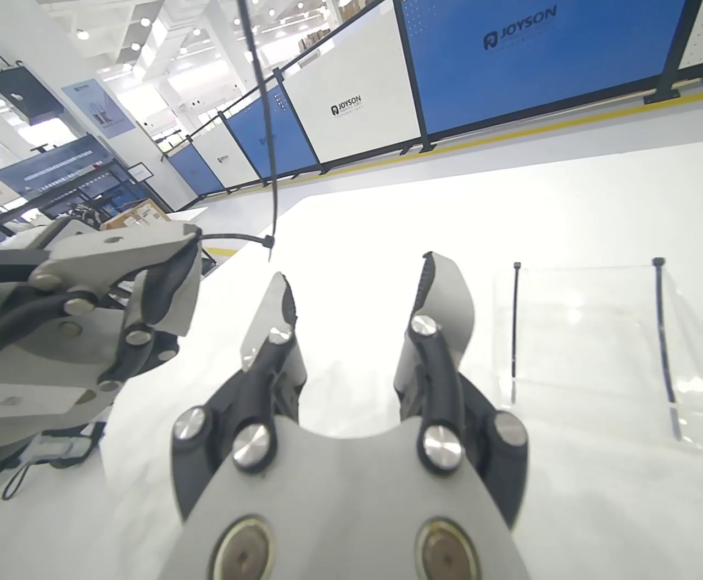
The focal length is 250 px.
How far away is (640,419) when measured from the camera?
0.139 metres

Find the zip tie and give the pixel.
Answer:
(266, 138)

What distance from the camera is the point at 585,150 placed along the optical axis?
1404 millimetres

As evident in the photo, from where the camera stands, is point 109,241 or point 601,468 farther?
point 601,468

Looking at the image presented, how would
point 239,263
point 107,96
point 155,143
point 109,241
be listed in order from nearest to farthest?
point 109,241, point 239,263, point 107,96, point 155,143

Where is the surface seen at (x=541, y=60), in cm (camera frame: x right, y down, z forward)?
(111.3, -134.7, 155.2)

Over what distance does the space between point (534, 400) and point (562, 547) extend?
0.069 meters

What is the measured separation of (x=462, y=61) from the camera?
5.515ft

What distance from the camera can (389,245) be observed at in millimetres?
359

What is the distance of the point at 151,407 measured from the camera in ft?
0.992

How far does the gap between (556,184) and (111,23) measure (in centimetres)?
599.8

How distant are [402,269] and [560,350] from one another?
0.176 metres

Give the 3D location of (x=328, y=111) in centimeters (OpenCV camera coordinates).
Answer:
(-35.3, -151.1, 228.1)

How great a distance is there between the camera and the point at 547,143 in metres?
1.588

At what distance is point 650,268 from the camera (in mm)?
197

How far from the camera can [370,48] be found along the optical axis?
181.8cm

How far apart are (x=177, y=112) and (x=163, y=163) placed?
3.404 feet

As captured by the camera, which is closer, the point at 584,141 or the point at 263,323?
the point at 263,323
